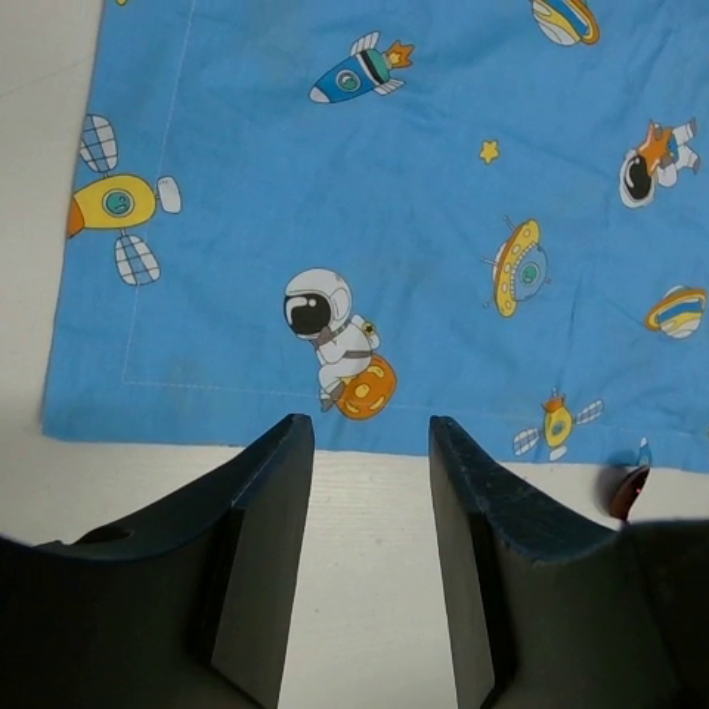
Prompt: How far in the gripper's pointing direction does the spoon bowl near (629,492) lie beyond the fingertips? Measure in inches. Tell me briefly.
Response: About 4.3 inches along the axis.

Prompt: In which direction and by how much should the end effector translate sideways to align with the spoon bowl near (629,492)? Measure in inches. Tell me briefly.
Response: 7.2 inches to the right, approximately.

